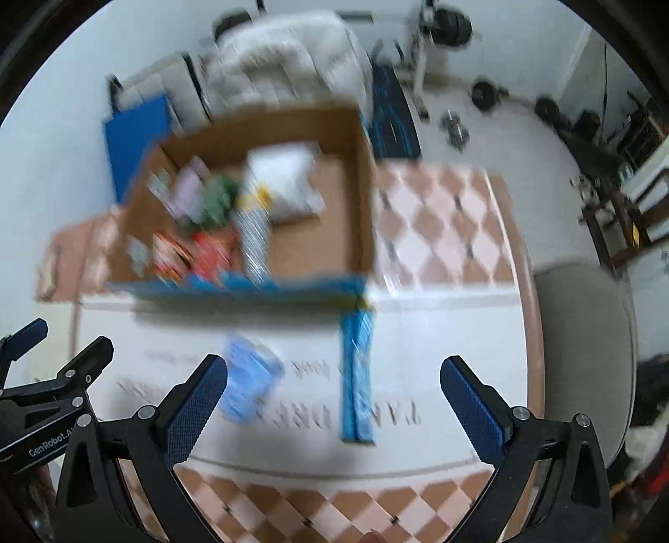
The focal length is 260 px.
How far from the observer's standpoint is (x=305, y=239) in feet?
1.139

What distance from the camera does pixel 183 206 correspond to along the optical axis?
0.322 meters

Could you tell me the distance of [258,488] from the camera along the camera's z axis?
0.257 meters

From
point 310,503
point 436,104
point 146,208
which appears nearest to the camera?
point 310,503

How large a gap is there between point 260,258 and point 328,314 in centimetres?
10.9

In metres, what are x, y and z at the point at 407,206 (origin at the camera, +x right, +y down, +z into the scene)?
(0.113, -0.117, 0.364)

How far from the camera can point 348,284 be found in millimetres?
236

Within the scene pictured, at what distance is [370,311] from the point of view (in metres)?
0.309

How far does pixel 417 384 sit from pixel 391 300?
0.113m

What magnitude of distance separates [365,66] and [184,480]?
1.178 meters

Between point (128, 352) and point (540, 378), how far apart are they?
653 millimetres

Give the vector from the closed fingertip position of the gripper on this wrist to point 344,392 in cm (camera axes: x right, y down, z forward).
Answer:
(1.3, 9.3, 15.9)

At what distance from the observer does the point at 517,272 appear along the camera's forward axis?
321 mm

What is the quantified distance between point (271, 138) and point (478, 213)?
34.2 centimetres

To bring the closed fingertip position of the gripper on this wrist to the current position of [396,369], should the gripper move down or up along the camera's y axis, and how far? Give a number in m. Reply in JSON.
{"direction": "down", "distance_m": 0.069}

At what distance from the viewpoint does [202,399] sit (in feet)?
0.271

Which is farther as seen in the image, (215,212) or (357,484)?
(215,212)

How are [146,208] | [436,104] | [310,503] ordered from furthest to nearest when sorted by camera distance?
[436,104] → [146,208] → [310,503]

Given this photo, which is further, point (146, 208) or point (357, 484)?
point (146, 208)

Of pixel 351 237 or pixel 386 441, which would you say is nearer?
pixel 386 441

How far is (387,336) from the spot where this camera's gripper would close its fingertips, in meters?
0.196

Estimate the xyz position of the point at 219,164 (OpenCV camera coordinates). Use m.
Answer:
(-0.194, -0.204, 0.378)

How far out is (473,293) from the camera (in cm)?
31.9

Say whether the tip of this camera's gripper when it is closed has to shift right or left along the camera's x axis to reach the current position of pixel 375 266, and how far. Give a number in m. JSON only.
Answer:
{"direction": "right", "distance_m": 0.036}

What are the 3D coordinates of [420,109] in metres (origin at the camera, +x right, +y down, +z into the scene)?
(0.584, -1.159, 1.351)

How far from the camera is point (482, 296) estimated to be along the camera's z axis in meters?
0.317

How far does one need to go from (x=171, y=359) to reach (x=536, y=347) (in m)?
0.541
